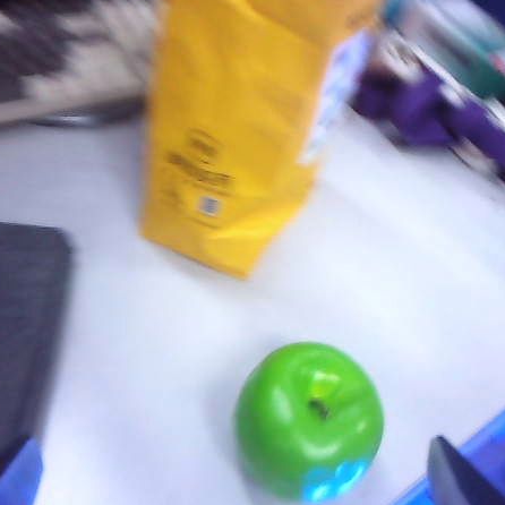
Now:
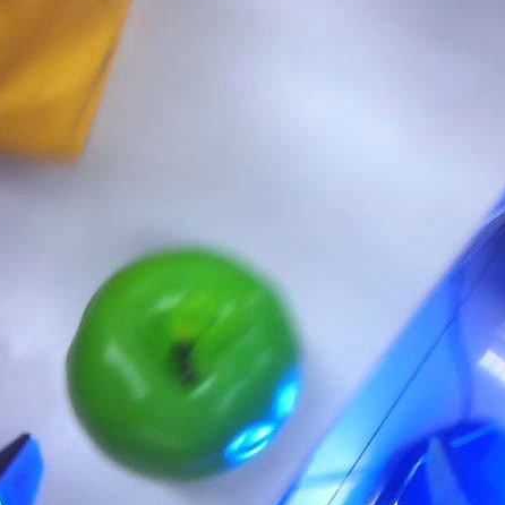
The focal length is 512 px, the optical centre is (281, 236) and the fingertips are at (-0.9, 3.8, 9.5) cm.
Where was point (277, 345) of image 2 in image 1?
[370, 420]
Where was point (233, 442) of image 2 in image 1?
[336, 470]
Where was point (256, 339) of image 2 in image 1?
[358, 411]
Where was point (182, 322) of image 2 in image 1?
[318, 386]
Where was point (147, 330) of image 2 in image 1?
[300, 382]
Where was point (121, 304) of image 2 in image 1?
[285, 364]
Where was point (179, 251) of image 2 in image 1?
[318, 345]
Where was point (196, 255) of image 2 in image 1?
[330, 349]
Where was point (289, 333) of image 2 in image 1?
[376, 417]
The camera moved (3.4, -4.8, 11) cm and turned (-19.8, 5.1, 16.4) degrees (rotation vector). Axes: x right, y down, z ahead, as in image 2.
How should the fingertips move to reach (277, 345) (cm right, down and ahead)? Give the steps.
Same point in image 1: (370, 420)
Lens distortion: small
With the camera's turn undone = (370, 420) rotated by (19.8, -5.1, -16.4) degrees = (341, 213)
Disparity in y = 213 - 345 = -132 px
Pixels from centre = 213 - 236 = -23 px
Depth = (focal length * move down - pixels from centre * move ahead) / disparity = (512 * (-4.8) - (-23) * 11) / (-132) = (-2457.6 - (-253)) / (-132) = -2204.6 / (-132) = 16.7 cm
Right of the camera = (x - centre x) * depth / focal length = (277 - 281) * 16.7 / 512 = -0.1 cm
Down from the camera = (y - centre y) * depth / focal length = (345 - 236) * 16.7 / 512 = 3.6 cm
Offset = (right, down, depth) - fingertips = (-0.1, 3.6, 16.7) - (-0.9, 3.8, 9.5) = (0.8, -0.2, 7.2) cm
Between the fingers? no
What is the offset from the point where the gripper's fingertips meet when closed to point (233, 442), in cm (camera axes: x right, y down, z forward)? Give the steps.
Same point in image 1: (336, 470)
Lens distortion: small
With the camera's turn undone = (336, 470) rotated by (19.8, -5.1, -16.4) degrees = (322, 264)
Disparity in y = 264 - 442 = -178 px
Pixels from centre = 264 - 236 = 28 px
Depth = (focal length * move down - pixels from centre * move ahead) / disparity = (512 * (-4.8) - 28 * 11) / (-178) = (-2457.6 - 308) / (-178) = -2765.6 / (-178) = 15.5 cm
Right of the camera = (x - centre x) * depth / focal length = (233 - 281) * 15.5 / 512 = -1.5 cm
Down from the camera = (y - centre y) * depth / focal length = (442 - 236) * 15.5 / 512 = 6.2 cm
Offset = (right, down, depth) - fingertips = (-1.5, 6.2, 15.5) - (-0.9, 3.8, 9.5) = (-0.6, 2.4, 6.0) cm
Between the fingers? no
